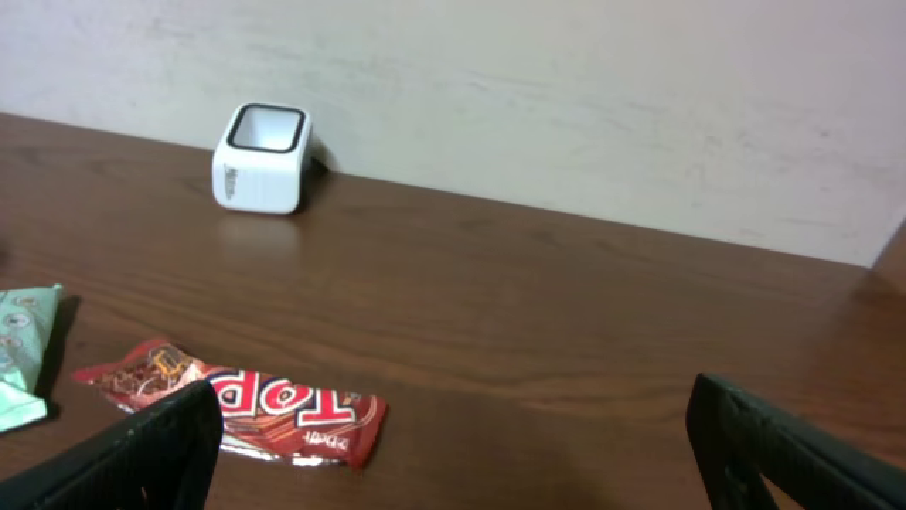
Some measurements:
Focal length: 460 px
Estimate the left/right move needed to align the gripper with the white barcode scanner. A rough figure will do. 19 cm left to line up with the white barcode scanner.
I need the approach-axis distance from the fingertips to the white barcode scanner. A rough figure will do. Around 38 cm forward.
